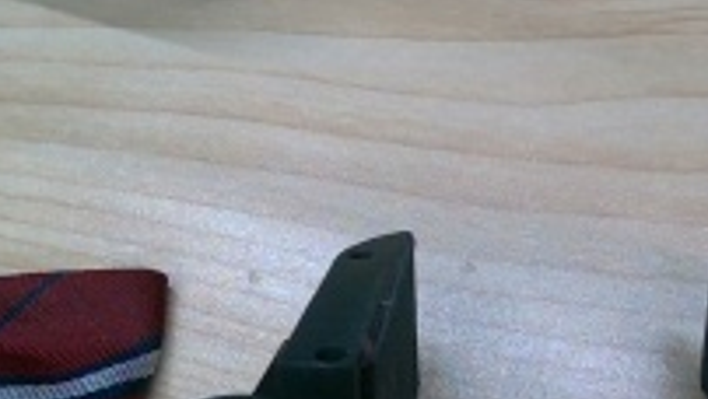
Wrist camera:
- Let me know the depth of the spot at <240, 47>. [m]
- About 0.154 m
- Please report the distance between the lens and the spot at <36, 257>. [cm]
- About 13.3 cm
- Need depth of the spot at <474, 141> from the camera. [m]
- About 0.132 m
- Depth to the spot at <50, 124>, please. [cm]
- About 14.9 cm
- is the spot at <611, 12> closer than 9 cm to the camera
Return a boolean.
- False
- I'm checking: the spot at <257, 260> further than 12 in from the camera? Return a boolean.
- False
